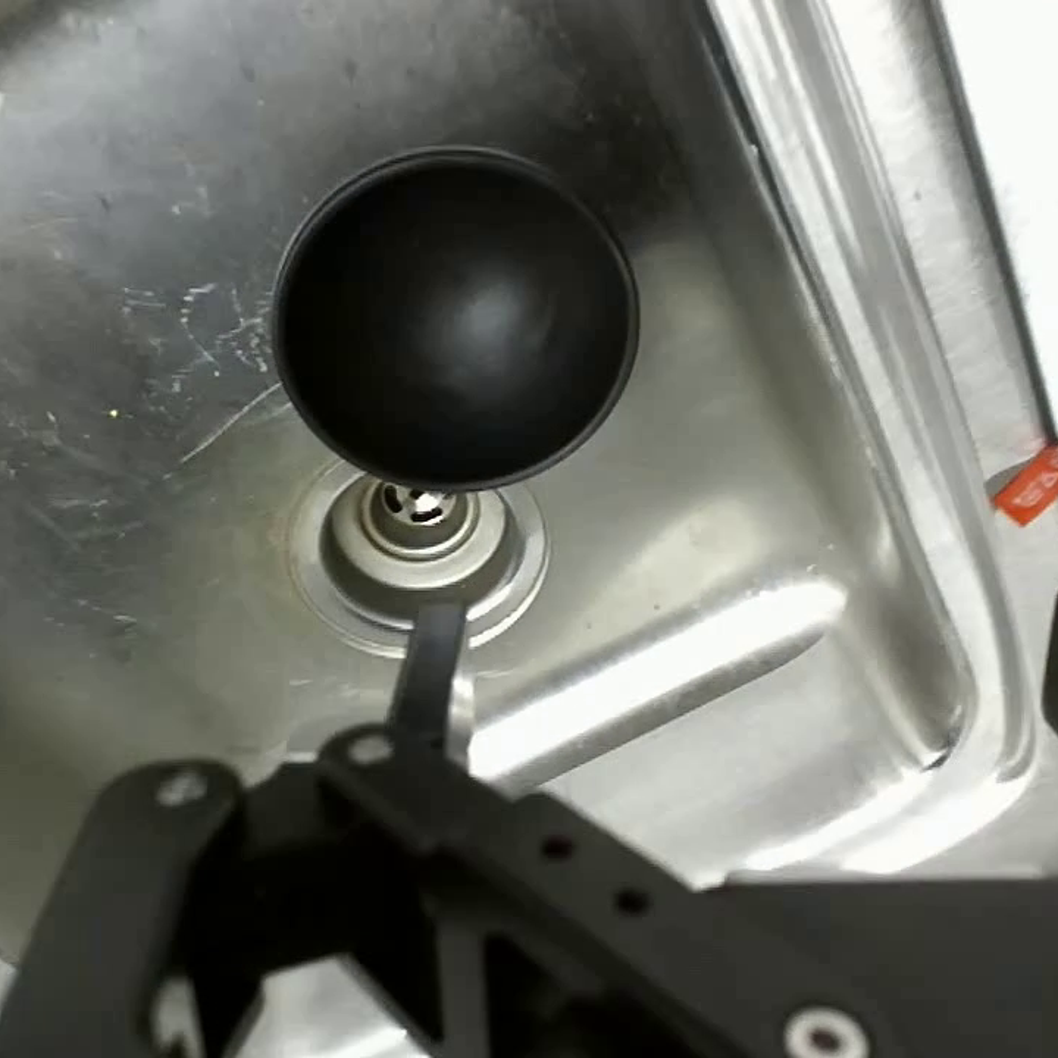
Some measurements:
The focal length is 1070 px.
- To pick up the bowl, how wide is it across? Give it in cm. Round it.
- 12 cm
